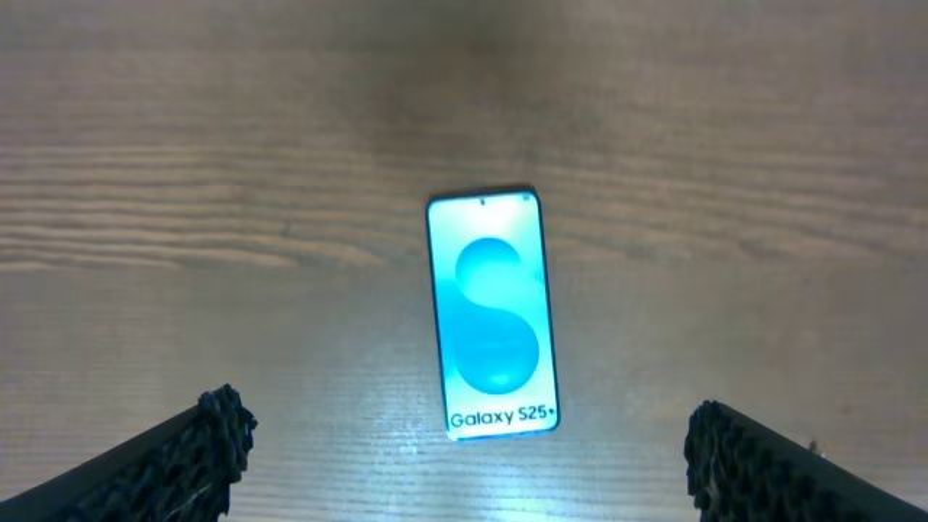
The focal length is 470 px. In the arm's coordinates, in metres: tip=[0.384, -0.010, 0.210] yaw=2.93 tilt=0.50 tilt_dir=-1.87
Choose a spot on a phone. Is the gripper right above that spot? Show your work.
Phone: pixel (485, 222)
Going straight down, the gripper lands at: (449, 326)
Offset right in the image: about 0.021 m
Offset up in the image: about 0.067 m
Image right, in the arm's axes = (cos(yaw), sin(yaw)) = (cos(2.93), sin(2.93)) = (-0.978, 0.210)
Image up, in the arm's axes = (-sin(yaw), cos(yaw)) = (-0.210, -0.978)
Move = offset right * image right + offset up * image up = 0.021 * (-0.978, 0.210) + 0.067 * (-0.210, -0.978) = (-0.035, -0.061) m
Target = tip + move = (0.384, -0.010) + (-0.035, -0.061) = (0.349, -0.071) m
Distance to move = sqrt((-0.035)^2 + (-0.061)^2) = 0.070 m
Lined up (within 0.02 m)? 0.070 >= 0.02, so no
